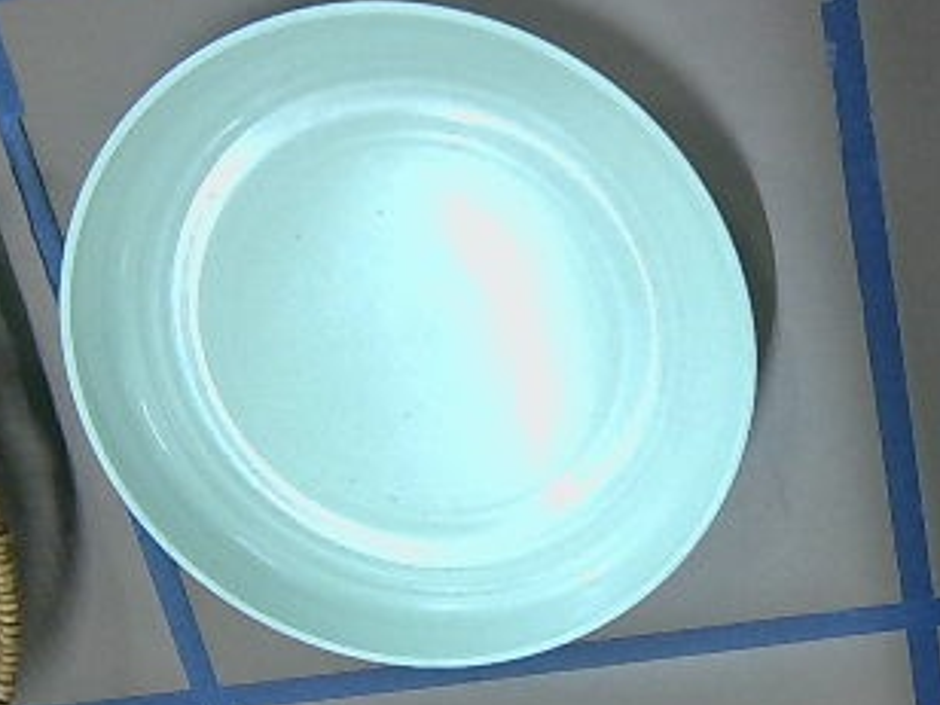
Operator: How much is the width of the pale mint plate at (407,306)?
[A] 0.100m
[B] 0.052m
[C] 0.196m
Robot: [C]
